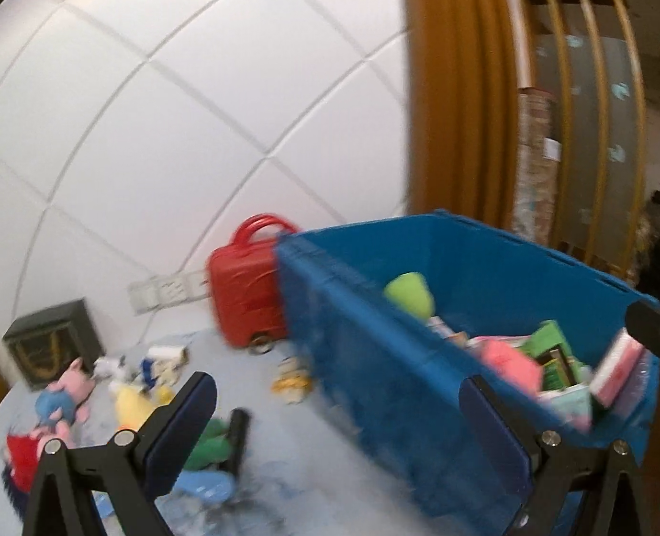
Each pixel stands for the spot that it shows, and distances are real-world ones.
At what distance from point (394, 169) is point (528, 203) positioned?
2.158ft

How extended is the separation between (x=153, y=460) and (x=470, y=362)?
0.699 ft

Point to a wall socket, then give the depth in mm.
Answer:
[164, 290], 663 mm

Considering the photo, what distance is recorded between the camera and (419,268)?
2.284ft

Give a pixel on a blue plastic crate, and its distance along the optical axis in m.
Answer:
(385,374), 0.264 m

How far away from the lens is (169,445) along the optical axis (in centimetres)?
6.8

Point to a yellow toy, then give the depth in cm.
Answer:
(133, 405), 31.5 cm

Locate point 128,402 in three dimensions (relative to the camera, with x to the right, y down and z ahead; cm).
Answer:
(-28.9, 18.4, 31.4)

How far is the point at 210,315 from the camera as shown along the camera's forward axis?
29.40 inches

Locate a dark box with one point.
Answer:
[52,343]

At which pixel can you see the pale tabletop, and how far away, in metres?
(313,508), 0.318 metres

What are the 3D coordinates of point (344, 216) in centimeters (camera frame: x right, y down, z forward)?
(4.2, -15.0, 84.1)

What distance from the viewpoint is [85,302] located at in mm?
562

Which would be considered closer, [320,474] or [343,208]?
[320,474]

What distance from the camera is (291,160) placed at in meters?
0.714

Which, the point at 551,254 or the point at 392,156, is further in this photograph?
the point at 392,156

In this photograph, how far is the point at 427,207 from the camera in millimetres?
841

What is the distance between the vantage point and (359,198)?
843 millimetres

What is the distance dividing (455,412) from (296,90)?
0.747 metres

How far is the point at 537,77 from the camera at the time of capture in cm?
100.2

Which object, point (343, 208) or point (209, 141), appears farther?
point (343, 208)

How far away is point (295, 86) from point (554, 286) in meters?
0.731

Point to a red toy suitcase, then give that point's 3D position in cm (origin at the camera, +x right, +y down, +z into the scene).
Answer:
[246,288], at (-17.6, 4.1, 60.1)
